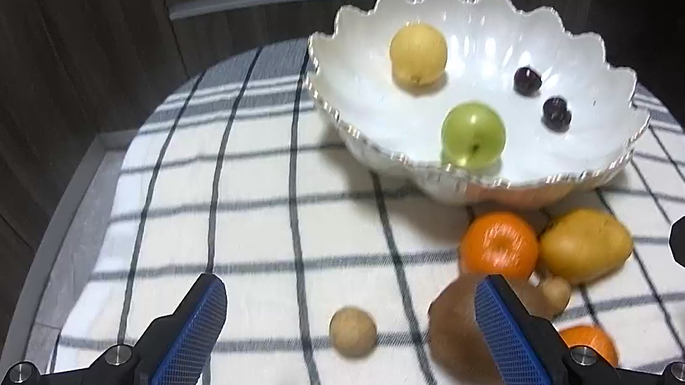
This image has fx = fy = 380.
Please work out how wide the lemon @ x=418, y=49 is. In centimeters, please. Digits only.
5.2

Along the viewing direction, how far away is the white scalloped bowl @ x=391, y=128 (centimeters)? Digits only.
31.5

If I drew a straight line from the green fruit @ x=473, y=133 to the white scalloped bowl @ x=391, y=128, how long would it be (centimeters)? Digits only.
8.4

Out of the green fruit @ x=473, y=133 and the lemon @ x=418, y=49, which one is the farther away?
lemon

